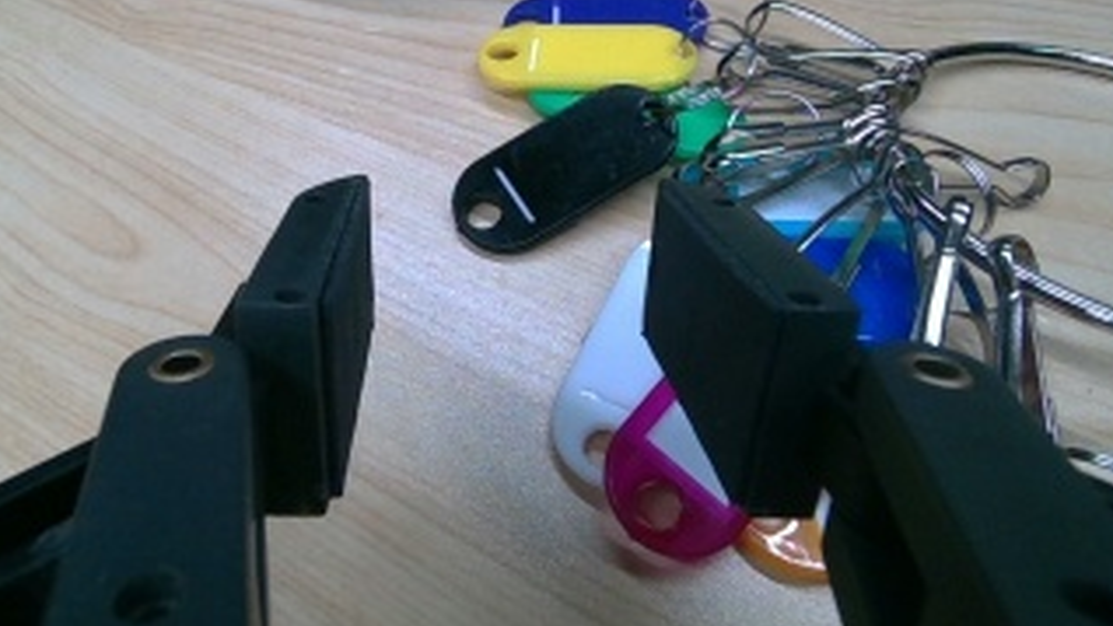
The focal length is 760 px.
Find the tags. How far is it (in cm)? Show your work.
Position in the image: (568, 169)
Opposite edges: (460, 232), (664, 109)
Apparent size = sqrt((664 - 460)^2 + (232 - 109)^2) = 238 px
Real size ≈ 4.7 cm
Distance from the camera = focal length * real size / apparent size = 760 * 4.7 / 238 = 15.0 cm
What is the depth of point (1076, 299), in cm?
11.0
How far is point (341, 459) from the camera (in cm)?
7.8
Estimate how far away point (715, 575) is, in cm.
11.1
